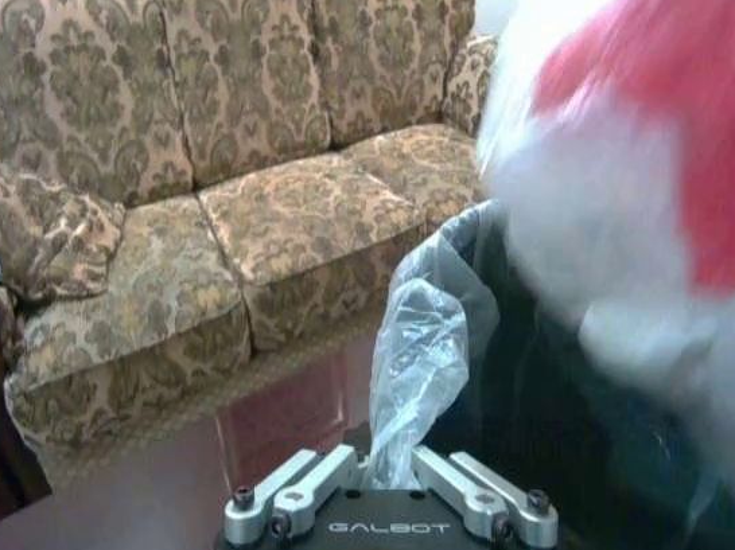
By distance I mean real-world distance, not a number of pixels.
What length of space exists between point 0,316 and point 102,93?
636mm

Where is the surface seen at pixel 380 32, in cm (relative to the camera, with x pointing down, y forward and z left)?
(-70.6, 172.4, -4.6)

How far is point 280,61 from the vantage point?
5.187ft

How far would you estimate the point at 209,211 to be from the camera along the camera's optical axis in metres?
1.39

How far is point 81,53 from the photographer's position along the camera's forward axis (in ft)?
4.22

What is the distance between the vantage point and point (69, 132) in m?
1.29

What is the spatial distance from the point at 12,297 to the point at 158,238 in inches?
14.42

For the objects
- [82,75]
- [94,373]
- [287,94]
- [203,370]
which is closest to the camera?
[94,373]

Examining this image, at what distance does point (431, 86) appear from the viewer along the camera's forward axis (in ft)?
6.17

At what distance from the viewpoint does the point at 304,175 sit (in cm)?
151.3

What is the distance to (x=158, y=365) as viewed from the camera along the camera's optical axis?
1.00 meters

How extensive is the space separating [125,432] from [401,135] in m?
1.27

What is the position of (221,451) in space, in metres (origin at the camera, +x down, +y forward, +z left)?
(0.206, 0.667, 0.229)

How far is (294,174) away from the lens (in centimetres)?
153.4

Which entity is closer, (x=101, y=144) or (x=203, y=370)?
(x=203, y=370)

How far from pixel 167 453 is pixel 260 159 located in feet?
3.51

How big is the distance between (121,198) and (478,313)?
1436 millimetres

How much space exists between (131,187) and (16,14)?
1.450ft

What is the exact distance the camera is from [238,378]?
3.751 ft

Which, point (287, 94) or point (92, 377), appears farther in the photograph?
point (287, 94)

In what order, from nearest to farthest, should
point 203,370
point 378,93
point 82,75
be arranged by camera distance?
point 203,370
point 82,75
point 378,93

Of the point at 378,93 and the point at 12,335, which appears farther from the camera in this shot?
the point at 378,93

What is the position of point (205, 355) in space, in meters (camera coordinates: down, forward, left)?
(0.149, 1.060, 0.402)
